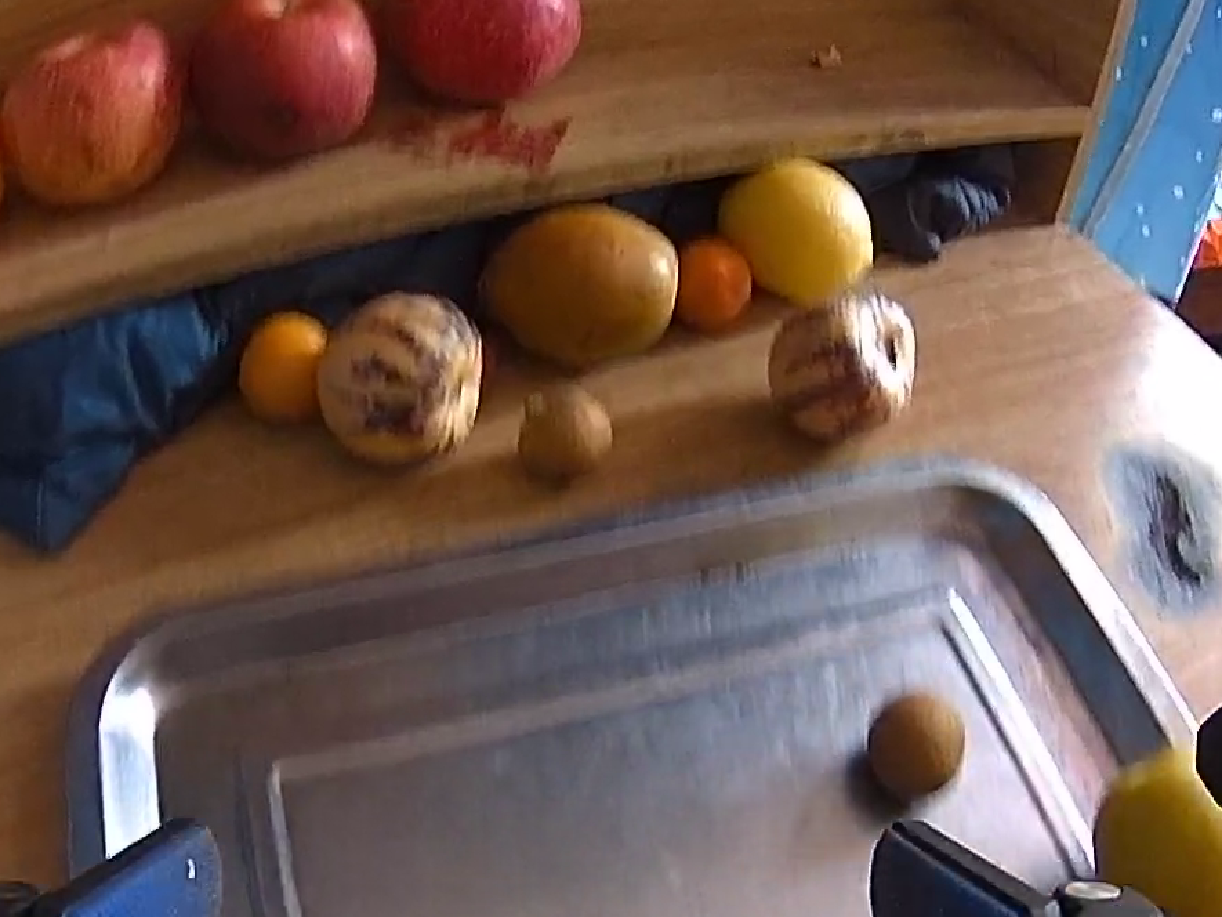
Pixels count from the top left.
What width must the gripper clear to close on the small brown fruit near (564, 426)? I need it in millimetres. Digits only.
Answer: 29
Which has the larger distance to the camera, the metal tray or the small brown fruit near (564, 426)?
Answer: small brown fruit
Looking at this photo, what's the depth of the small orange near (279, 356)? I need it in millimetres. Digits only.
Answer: 327
